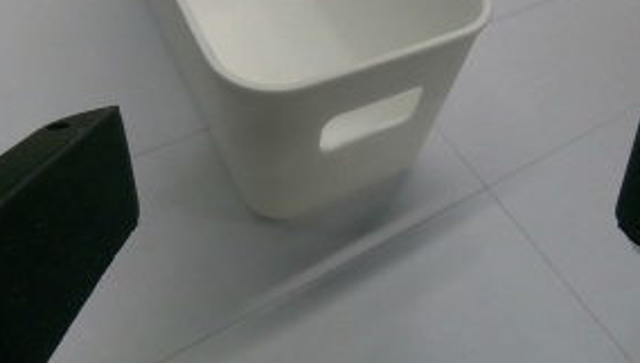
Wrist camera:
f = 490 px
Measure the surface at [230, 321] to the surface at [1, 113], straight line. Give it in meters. about 0.155m
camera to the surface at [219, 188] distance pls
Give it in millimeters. about 225mm
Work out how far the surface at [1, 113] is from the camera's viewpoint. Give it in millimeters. about 242mm
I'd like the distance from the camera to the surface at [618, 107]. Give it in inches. about 10.3in
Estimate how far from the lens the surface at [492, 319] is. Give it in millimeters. about 198mm
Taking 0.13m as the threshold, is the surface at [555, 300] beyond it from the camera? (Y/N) Y
